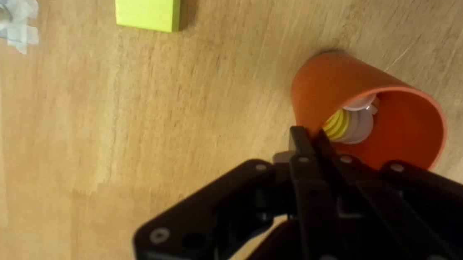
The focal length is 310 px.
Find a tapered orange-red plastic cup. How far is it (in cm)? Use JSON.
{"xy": [334, 79], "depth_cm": 17.2}
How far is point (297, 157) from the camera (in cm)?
13.0
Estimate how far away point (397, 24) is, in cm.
22.1
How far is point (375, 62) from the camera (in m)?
0.23
